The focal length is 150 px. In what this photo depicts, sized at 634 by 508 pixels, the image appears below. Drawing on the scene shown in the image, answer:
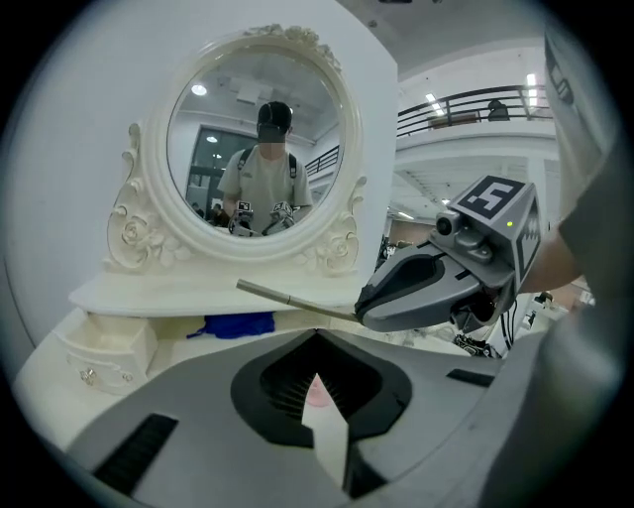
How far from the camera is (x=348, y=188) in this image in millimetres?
402

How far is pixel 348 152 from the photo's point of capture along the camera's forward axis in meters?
0.394

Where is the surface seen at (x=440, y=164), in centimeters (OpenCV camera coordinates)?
(215.7, -155.7, 197.2)

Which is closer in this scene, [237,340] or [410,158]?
[237,340]

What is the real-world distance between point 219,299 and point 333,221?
12.84 inches

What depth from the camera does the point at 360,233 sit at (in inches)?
19.10

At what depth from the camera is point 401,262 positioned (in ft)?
0.487

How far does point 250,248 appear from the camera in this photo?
1.028 feet

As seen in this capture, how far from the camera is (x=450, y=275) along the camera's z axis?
100 mm

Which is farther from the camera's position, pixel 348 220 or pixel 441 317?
pixel 348 220

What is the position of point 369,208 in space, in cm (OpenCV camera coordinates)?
(17.7, -15.1, 49.0)

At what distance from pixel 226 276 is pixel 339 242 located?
305 millimetres

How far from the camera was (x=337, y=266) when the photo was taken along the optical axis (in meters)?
0.456

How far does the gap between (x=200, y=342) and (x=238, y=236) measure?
9.33 inches

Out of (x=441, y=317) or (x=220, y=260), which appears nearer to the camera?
(x=441, y=317)

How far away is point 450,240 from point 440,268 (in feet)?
0.103

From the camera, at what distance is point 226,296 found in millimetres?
258
